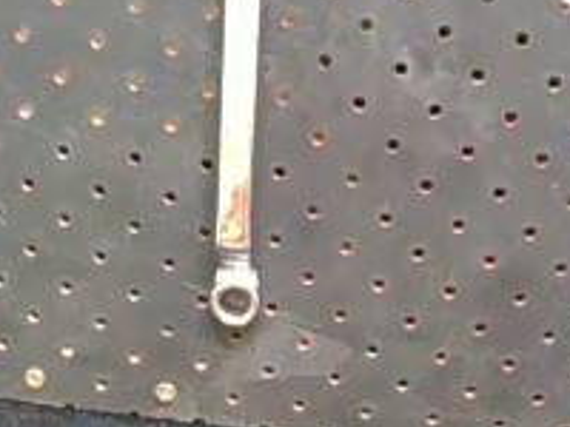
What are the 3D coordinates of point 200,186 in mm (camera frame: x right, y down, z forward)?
(-29, -9, 337)

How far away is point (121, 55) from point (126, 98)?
0.014m

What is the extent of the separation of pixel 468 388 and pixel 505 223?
0.219ft

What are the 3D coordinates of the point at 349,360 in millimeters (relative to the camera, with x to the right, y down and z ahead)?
(25, 56, 349)

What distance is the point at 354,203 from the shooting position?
13.06 inches

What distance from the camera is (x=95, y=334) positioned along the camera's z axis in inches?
14.16

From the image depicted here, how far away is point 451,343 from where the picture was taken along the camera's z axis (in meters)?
0.342

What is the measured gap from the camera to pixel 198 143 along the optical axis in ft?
1.092

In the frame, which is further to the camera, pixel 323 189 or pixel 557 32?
pixel 323 189

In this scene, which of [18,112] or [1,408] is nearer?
[18,112]

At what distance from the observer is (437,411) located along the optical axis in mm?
351

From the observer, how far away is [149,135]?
1.098ft

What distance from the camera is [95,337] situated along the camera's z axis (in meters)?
0.360

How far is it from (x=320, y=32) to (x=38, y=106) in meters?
0.103

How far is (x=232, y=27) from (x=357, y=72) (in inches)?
1.74

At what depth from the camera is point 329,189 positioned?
0.332m

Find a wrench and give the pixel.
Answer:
(240, 58)

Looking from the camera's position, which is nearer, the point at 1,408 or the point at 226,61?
the point at 226,61
